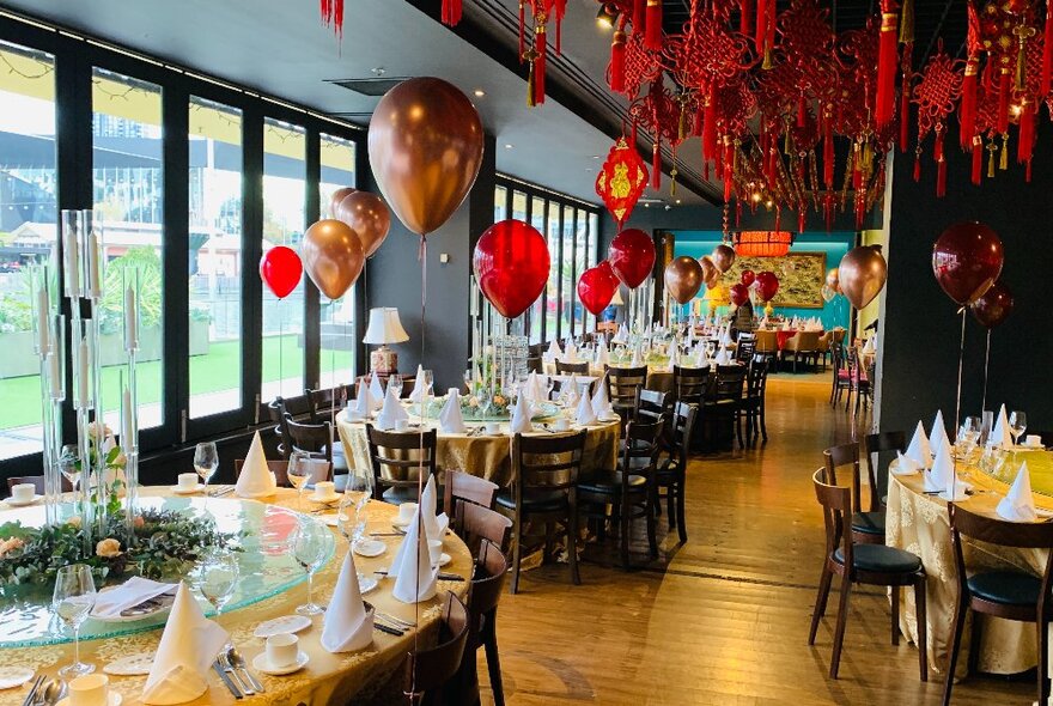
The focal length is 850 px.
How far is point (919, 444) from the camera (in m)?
4.75
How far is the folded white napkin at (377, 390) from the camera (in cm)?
658.8
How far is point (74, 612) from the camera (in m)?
2.03
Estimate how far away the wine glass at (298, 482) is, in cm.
421.1
